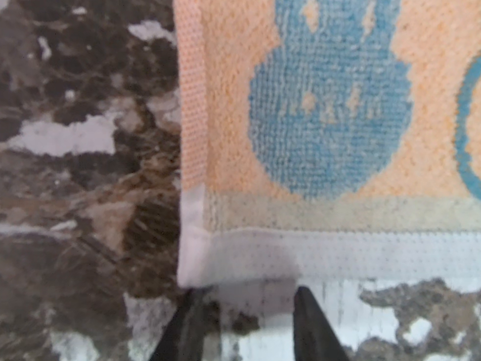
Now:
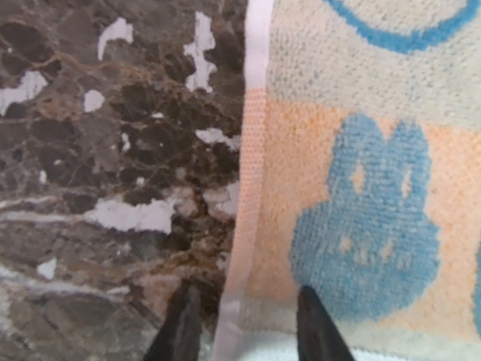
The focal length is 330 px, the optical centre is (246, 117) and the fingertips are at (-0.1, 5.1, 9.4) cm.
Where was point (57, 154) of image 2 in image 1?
out of view
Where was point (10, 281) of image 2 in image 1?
out of view
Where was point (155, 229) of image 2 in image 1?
[96, 151]
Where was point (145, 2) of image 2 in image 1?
out of view
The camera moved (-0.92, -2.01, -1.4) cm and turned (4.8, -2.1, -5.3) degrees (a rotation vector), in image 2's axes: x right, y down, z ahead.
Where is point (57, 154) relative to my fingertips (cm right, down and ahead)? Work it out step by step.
In image 1: out of view, so can't triangulate
Depth ≈ 9.7 cm
Right of the camera = (x − centre x) × depth ÷ focal length = (57 − 246) × 9.7 ÷ 330 = -5.6 cm
Down from the camera = (y − centre y) × depth ÷ focal length = (154 − 117) × 9.7 ÷ 330 = 1.1 cm
From the fingertips = (right, down, depth) − fingertips = (-5.6, 1.1, 9.7) − (-0.1, 5.1, 9.4) = (-5.5, -4.0, 0.3) cm
Would closing now pinch that exact spot? no
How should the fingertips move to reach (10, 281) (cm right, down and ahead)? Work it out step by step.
In image 1: out of view, so can't triangulate
Depth ≈ 10.2 cm
Right of the camera ≈ -7.3 cm
Down from the camera ≈ 4.7 cm
From the fingertips = (right, down, depth) − fingertips = (-7.3, 4.7, 10.2) − (-0.1, 5.1, 9.4) = (-7.2, -0.4, 0.8) cm
Would closing now pinch that exact spot? no
